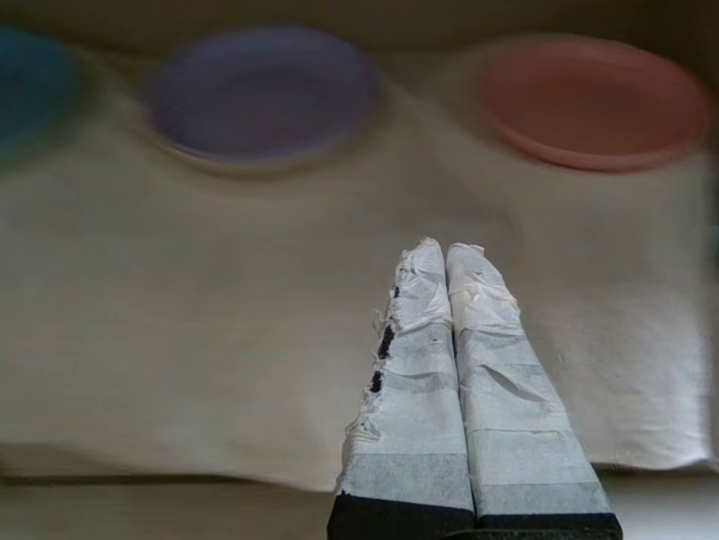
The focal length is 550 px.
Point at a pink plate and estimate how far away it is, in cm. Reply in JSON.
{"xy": [593, 105], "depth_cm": 50.7}
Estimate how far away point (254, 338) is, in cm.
40.5
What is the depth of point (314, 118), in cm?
47.4
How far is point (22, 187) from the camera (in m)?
0.418
